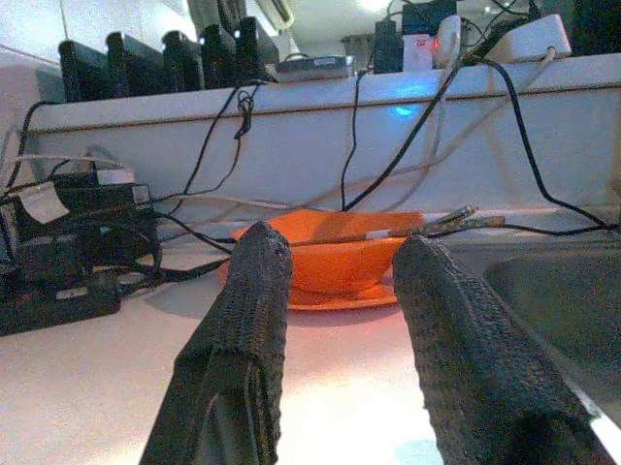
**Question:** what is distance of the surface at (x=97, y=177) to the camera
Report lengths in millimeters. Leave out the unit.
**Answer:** 561

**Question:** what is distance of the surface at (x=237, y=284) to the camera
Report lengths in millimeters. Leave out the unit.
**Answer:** 78

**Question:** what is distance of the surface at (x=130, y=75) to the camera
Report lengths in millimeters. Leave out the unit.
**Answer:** 650

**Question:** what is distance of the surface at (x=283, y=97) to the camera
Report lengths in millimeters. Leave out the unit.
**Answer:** 568

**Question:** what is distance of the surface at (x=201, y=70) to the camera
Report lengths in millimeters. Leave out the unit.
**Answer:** 685

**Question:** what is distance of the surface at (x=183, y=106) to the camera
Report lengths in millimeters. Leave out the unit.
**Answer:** 589

